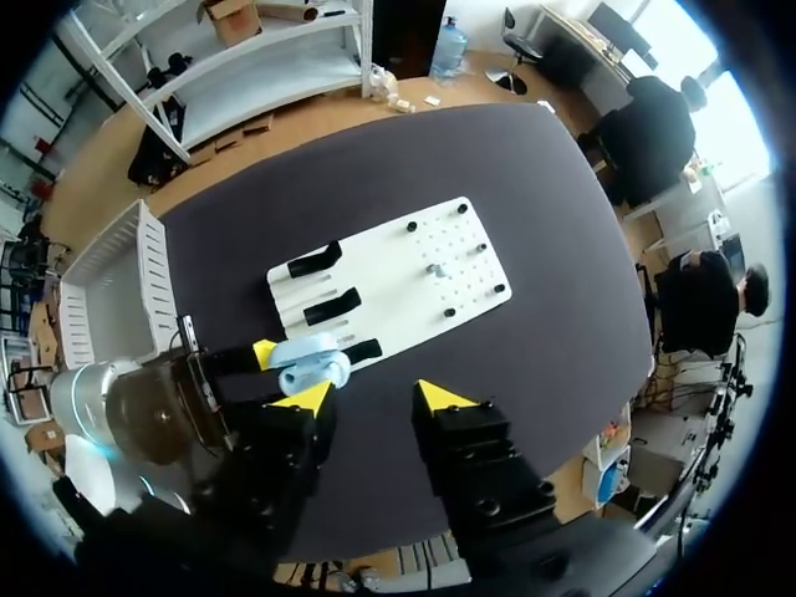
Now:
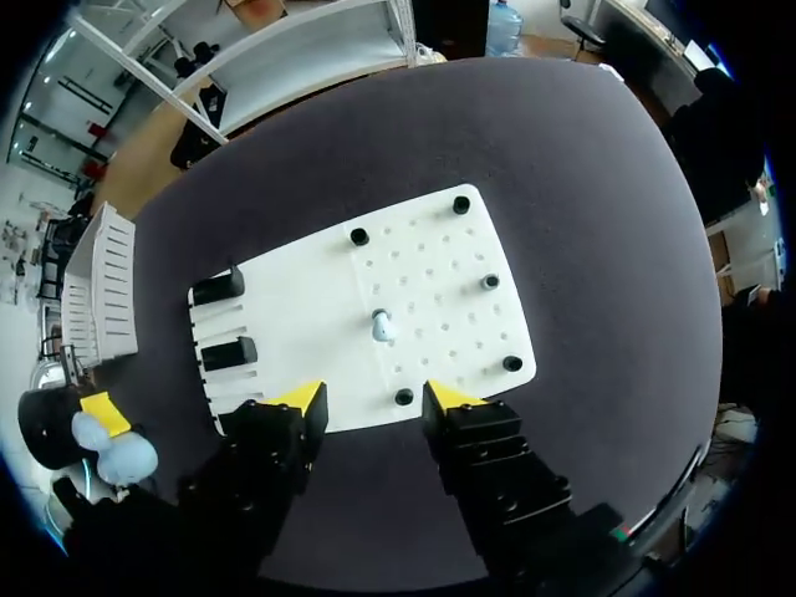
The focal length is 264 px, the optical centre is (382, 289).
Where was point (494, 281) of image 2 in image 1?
[483, 247]
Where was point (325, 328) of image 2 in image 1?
[397, 281]
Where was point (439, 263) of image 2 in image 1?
[454, 239]
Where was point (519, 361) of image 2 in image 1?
[502, 286]
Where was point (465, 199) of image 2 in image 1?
[465, 205]
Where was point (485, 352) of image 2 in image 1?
[484, 284]
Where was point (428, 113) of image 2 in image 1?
[432, 151]
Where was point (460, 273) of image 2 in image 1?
[466, 244]
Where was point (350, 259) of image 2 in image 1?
[405, 239]
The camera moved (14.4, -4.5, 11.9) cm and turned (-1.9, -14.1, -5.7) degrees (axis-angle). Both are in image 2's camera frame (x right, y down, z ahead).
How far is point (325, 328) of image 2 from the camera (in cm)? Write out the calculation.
Same point in image 1: (397, 281)
Lens distortion: small
With the camera's turn undone = (397, 281) rotated by (1.9, 14.1, 5.7) degrees = (466, 277)
Shift in x = 466 - 325 = 141 px
Pixels from centre = 466 - 382 = 84 px
Depth = (focal length * move right - pixels from centre * move ahead) / shift = (264 * 14.4 - 84 * 11.9) / 141 = (3801.6 - 999.6) / 141 = 2802 / 141 = 19.9 cm
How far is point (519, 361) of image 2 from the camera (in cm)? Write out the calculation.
Same point in image 1: (502, 286)
Lens distortion: too large to triangulate
Estimated depth ≈ 16.0 cm
